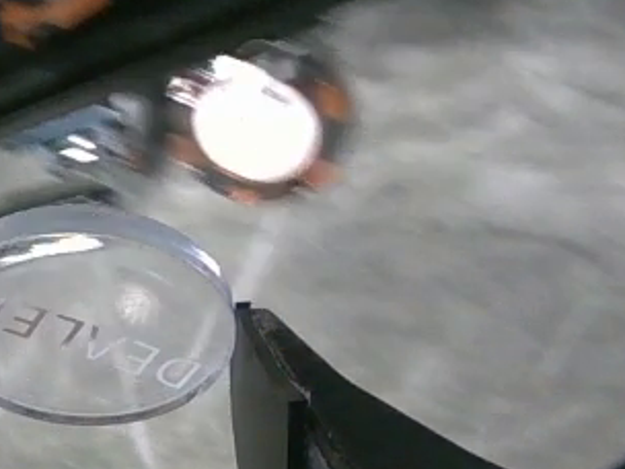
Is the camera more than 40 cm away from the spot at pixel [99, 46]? No.
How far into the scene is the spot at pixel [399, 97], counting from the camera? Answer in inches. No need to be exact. Roughly 8 in from the viewpoint.
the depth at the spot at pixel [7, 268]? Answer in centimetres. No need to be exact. Roughly 14 cm.
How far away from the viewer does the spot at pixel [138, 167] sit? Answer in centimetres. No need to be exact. I'd estimate 22 cm.
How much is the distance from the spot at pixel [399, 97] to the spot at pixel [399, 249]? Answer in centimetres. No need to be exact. Straight line: 4 cm.
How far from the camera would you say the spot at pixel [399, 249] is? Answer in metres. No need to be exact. Roughly 0.23 m.
